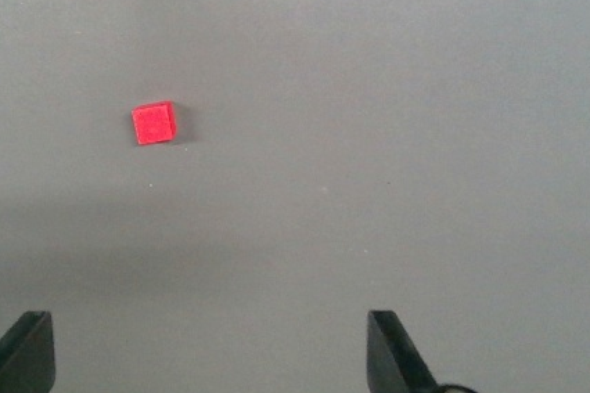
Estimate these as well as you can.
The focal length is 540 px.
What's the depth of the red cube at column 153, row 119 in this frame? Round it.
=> approximately 22 inches
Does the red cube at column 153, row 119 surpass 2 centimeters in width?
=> yes
